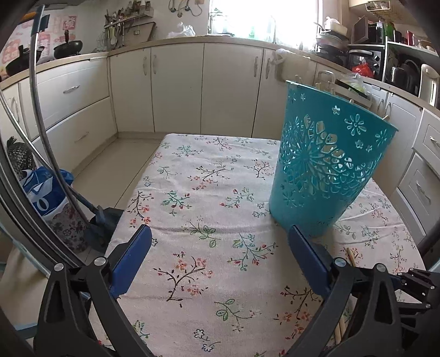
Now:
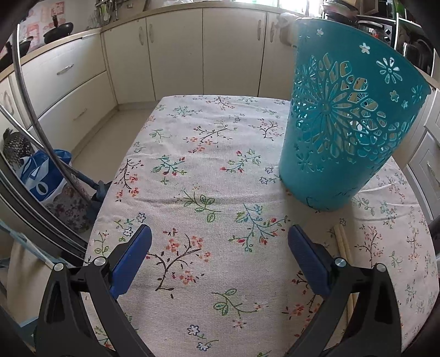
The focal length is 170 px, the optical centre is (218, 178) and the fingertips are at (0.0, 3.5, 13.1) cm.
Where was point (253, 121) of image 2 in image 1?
[248, 162]
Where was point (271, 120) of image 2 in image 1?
[264, 161]
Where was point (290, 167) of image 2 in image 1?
[278, 202]
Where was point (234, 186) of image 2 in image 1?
[231, 219]
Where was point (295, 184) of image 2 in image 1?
[282, 216]
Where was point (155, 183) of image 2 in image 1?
[165, 214]
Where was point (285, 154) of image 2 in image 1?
[274, 192]
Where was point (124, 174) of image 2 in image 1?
[137, 204]
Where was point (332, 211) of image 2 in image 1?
[315, 237]
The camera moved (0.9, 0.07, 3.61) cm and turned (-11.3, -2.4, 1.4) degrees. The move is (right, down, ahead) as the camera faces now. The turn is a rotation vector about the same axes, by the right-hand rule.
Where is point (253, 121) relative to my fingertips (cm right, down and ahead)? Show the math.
Match in image 1: (248, 162)
Lens distortion: small
Without the rotation = (248, 162) rotated by (11.3, 2.4, -1.4) degrees = (256, 126)
Shift in y = 126 - 121 = 5 px, too small to triangulate
Estimated depth: about 25.2 cm
Right of the camera: about 5.5 cm
Down from the camera: about -8.9 cm
Offset = (right, down, depth) - fingertips = (5.5, -8.9, 25.2) - (0.0, 3.5, 13.1) = (5.5, -12.4, 12.1) cm
Between the fingers? no
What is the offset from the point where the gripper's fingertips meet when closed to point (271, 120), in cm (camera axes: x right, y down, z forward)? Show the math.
Match in image 1: (264, 161)
Lens distortion: small
Without the rotation = (264, 161) rotated by (11.3, 2.4, -1.4) degrees = (273, 124)
Shift in y = 124 - 120 = 4 px, too small to triangulate
Estimated depth: about 25.7 cm
Right of the camera: about 8.6 cm
Down from the camera: about -9.5 cm
Offset = (right, down, depth) - fingertips = (8.6, -9.5, 25.7) - (0.0, 3.5, 13.1) = (8.6, -13.0, 12.6) cm
Between the fingers? no
